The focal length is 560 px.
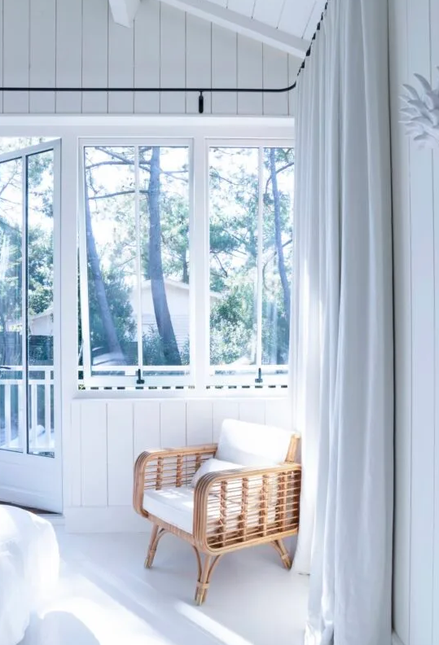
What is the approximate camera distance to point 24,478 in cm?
358

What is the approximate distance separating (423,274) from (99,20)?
8.70ft

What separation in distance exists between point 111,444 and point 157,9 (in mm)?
2578

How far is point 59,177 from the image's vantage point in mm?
3468

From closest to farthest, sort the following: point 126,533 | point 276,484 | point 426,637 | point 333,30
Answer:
1. point 426,637
2. point 333,30
3. point 276,484
4. point 126,533

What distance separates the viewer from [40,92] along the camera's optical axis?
3.31 m

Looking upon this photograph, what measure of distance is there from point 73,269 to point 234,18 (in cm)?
170

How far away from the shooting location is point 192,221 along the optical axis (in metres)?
3.47

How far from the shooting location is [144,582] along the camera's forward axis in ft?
8.67

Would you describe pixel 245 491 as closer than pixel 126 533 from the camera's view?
Yes

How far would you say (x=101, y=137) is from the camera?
3.48 meters

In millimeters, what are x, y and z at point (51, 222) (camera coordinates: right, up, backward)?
(-1049, 623, -3523)

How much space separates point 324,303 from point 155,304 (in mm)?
1415

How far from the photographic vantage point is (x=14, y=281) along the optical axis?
3630mm

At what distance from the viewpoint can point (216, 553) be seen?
2.44 meters

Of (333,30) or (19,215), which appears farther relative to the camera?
(19,215)

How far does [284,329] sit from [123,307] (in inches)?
39.6

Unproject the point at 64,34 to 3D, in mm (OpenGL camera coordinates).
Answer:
(-905, 1684, -3321)

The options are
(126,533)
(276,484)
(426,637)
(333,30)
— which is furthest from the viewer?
(126,533)

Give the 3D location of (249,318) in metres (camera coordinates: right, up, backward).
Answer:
(0.19, 0.03, -3.48)

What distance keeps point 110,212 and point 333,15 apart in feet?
5.73

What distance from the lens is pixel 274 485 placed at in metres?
2.68

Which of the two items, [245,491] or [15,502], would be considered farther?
[15,502]
